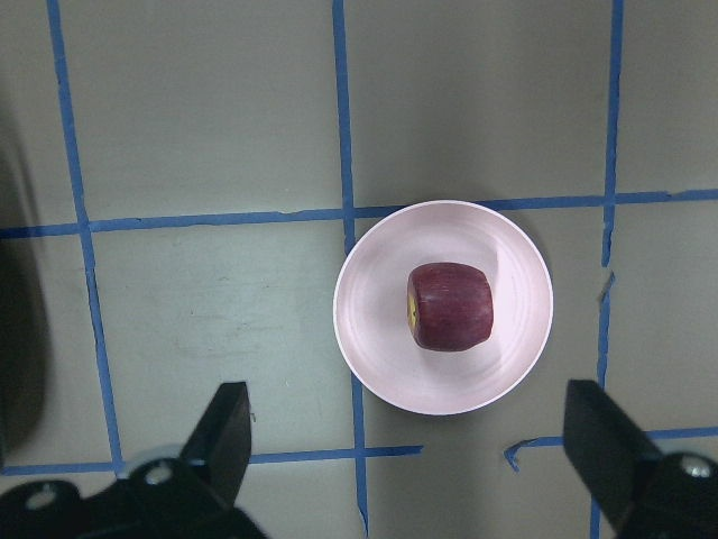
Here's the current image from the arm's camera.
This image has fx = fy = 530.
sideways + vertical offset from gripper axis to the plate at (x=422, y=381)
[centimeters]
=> right 3.3, then down 13.7
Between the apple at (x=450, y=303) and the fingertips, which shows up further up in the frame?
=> the apple at (x=450, y=303)
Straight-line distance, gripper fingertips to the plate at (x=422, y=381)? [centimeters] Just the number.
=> 34.8
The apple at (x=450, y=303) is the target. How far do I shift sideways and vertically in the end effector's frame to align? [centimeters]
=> right 4.7, then down 4.2
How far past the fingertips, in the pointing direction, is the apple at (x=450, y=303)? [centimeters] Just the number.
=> 25.1
